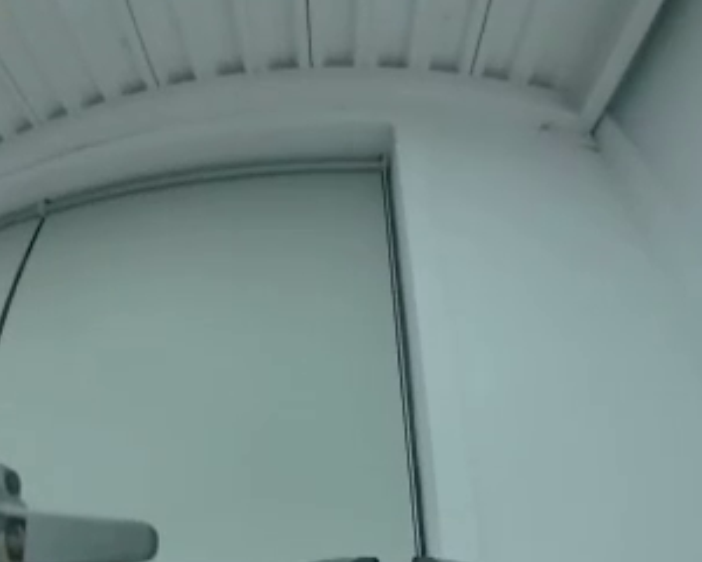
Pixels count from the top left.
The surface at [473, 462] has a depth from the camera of 72 cm.
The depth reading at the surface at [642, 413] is 76 cm.
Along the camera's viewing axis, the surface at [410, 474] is 89 cm out.
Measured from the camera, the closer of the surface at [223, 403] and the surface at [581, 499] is the surface at [581, 499].
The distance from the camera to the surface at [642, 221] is 123 cm.
